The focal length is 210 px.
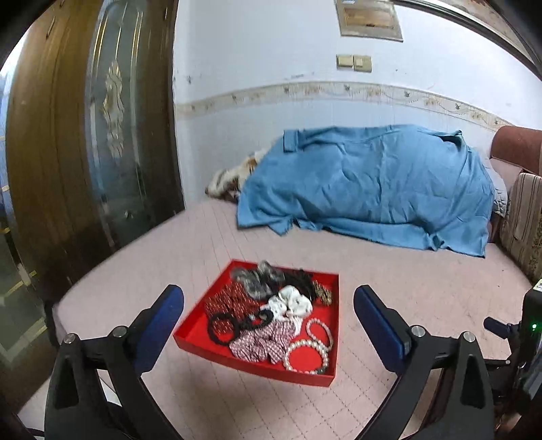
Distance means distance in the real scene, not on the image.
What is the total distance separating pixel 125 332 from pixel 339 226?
0.67 metres

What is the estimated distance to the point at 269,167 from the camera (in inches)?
32.36

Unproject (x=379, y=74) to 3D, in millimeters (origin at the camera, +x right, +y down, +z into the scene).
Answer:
(520, -718, 674)

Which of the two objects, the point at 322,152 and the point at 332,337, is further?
the point at 322,152

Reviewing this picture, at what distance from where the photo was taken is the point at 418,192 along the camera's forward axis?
0.54 metres

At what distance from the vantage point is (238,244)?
1.934 feet

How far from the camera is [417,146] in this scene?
572 millimetres

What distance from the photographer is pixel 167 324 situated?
84 millimetres

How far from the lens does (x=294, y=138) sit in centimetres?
90.1

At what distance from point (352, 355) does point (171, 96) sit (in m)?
1.39

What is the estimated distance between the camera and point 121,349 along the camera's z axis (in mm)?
51

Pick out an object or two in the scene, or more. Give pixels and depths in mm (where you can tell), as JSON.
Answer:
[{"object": "red tray", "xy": [200, 325], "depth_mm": 314}, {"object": "dark wooden door", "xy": [68, 142]}, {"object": "crumpled blue sheet", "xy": [369, 189], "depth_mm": 600}]

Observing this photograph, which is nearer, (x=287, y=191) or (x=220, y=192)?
(x=287, y=191)

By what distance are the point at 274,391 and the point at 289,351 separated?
0.07m

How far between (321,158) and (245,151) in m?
0.47

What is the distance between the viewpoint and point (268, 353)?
0.800 ft

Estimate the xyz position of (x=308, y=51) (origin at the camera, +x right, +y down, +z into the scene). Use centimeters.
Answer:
(19.4, -87.3, 74.7)

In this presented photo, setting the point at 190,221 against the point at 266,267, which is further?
the point at 190,221
